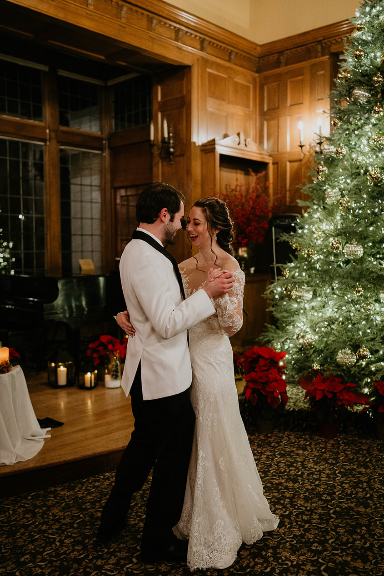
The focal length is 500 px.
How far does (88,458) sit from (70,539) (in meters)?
0.75

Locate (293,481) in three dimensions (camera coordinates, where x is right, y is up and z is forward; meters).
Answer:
(0.64, -1.21, 3.12)

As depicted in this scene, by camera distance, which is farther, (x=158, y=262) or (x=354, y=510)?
(x=354, y=510)

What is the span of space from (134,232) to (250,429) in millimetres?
2366

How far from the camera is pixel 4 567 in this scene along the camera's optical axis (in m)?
2.29

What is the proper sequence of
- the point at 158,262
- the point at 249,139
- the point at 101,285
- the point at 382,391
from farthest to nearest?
the point at 249,139 → the point at 101,285 → the point at 382,391 → the point at 158,262

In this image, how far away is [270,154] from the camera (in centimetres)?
698

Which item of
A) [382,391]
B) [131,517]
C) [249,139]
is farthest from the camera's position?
[249,139]

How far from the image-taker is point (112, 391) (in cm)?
479

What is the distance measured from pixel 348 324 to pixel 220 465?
2.43 meters

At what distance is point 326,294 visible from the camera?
4.56 m

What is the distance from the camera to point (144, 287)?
2.09 m

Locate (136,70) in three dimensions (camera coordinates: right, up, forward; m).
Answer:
(-0.72, 2.79, 6.38)

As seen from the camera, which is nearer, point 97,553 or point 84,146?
point 97,553

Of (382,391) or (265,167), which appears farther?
(265,167)

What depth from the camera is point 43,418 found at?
13.0 ft

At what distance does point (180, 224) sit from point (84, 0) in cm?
385

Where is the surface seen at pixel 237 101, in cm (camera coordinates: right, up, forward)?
(62, 256, 682)

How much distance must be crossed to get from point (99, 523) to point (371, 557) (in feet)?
4.50

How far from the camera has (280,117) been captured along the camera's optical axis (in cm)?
686

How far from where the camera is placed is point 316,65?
6434mm

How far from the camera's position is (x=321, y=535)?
2514 mm

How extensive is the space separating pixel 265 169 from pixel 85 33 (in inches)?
117
